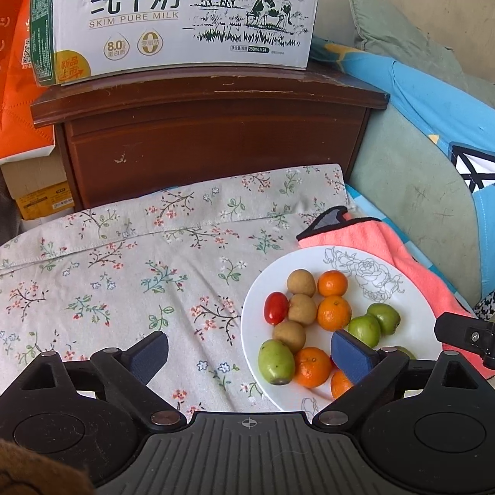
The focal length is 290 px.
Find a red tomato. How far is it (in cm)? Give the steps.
Position in the image: (276, 304)
Edge pixels: (276, 292), (276, 324)
Size in pixels = 324 − 292 = 32 px
Actual size ≈ 2.9 cm
Distance = focal length × actual size ÷ size in pixels = 290 × 2.9 ÷ 32 = 26.3 cm
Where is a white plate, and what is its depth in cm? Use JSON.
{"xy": [374, 279], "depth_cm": 29.7}
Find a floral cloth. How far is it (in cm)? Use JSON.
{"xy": [174, 260], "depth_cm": 30.7}
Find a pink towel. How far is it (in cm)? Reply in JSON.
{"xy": [372, 236], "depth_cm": 32.8}
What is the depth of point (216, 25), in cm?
26.2
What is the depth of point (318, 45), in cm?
47.4
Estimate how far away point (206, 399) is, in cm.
21.1
